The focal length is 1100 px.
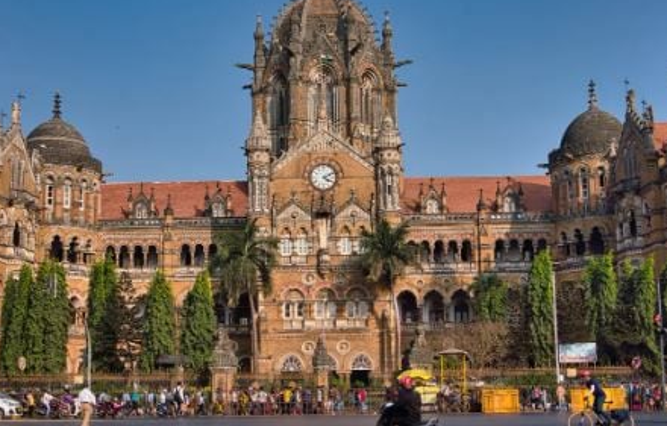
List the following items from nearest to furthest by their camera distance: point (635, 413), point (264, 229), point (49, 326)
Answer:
point (635, 413)
point (49, 326)
point (264, 229)

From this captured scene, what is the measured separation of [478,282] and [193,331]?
2108 cm

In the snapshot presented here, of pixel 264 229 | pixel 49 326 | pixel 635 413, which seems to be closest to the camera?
pixel 635 413

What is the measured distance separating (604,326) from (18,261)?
39042 mm

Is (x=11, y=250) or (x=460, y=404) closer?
(x=460, y=404)

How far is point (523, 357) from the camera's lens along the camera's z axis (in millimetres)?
70370

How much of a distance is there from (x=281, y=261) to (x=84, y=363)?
16.2m

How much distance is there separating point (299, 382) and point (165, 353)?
12.5 meters

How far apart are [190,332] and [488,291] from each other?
2088 centimetres

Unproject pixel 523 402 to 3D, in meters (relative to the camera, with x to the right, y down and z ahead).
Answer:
(9.76, 9.72, 56.65)

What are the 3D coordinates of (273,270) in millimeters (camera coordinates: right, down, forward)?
(-4258, 4095, 78303)

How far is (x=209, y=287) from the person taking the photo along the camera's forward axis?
7486 centimetres

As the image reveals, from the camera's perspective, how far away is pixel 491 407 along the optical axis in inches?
2008

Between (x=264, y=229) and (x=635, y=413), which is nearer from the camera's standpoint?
(x=635, y=413)

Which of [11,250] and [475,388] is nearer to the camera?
[475,388]

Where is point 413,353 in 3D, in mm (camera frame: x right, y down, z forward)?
(4823, 8542, 66835)

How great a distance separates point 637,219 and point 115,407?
40.5m

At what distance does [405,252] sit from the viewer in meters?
74.7

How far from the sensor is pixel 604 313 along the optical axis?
219ft

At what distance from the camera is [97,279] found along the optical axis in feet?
239

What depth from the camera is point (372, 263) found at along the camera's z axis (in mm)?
73941

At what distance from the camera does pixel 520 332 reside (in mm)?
71036

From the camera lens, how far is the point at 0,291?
7307 cm
